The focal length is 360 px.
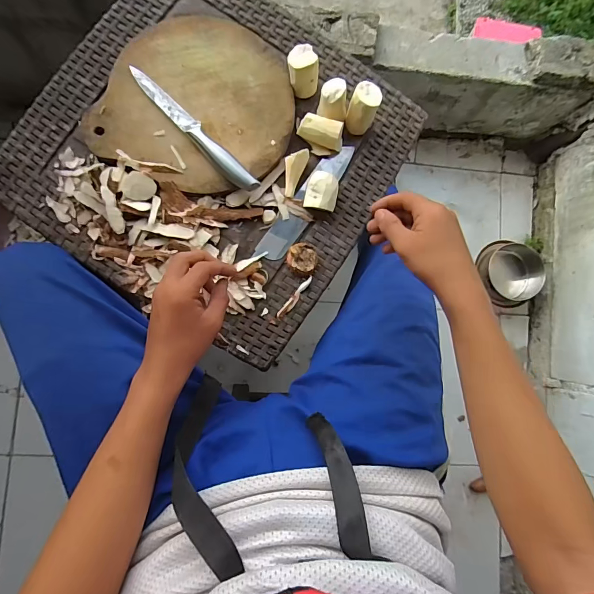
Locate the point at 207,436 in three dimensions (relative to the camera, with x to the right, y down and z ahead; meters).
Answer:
(-0.089, 0.138, 0.358)

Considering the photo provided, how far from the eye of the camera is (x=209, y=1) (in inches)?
19.58

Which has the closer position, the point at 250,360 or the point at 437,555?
the point at 437,555

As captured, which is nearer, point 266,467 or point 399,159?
point 266,467

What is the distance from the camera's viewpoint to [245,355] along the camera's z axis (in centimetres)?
46.8

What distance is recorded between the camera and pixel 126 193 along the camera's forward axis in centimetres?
44.9

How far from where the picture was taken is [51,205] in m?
0.454

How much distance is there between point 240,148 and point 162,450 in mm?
369

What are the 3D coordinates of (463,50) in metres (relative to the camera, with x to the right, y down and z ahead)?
(0.352, -0.521, 0.762)

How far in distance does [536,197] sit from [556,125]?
185mm

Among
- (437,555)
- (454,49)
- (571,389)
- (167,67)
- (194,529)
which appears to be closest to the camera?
(194,529)

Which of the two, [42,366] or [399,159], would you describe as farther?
[399,159]

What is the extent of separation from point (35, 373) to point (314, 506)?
307 mm

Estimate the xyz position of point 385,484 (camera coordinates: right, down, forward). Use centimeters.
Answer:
(8.4, 17.7, 34.1)

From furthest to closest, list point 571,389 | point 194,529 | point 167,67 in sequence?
1. point 571,389
2. point 167,67
3. point 194,529

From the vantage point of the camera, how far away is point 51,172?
45.7 cm

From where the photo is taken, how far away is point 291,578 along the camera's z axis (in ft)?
0.806

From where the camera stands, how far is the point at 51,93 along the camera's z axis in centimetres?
46.5

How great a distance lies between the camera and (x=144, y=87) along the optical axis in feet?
1.496

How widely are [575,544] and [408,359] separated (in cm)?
20.6

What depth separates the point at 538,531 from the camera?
27.6 cm

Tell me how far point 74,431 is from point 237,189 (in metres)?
0.326
